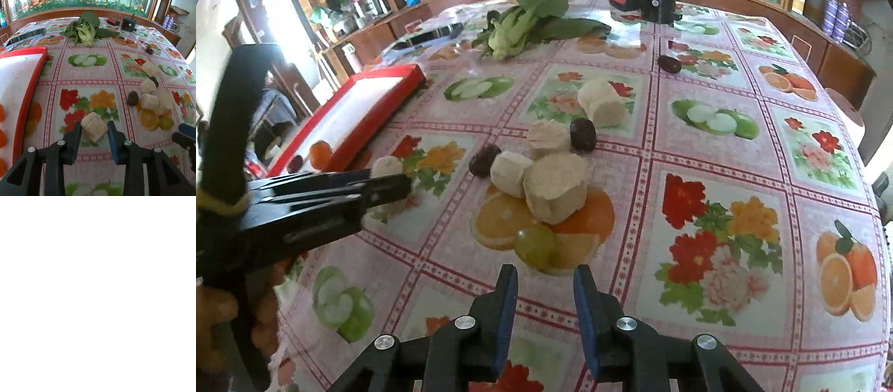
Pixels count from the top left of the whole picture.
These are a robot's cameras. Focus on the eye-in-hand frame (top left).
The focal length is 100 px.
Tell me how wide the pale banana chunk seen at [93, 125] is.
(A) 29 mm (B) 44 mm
(A) 29 mm
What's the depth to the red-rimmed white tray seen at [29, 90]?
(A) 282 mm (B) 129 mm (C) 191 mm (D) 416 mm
(B) 129 mm
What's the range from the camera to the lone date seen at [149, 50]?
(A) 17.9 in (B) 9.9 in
(B) 9.9 in
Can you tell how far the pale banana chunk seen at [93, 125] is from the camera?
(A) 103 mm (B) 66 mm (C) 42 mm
(A) 103 mm
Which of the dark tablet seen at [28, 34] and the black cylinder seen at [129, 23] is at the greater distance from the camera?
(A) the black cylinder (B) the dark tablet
(A) the black cylinder
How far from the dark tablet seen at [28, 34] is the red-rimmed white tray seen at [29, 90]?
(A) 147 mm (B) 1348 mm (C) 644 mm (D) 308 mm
(D) 308 mm
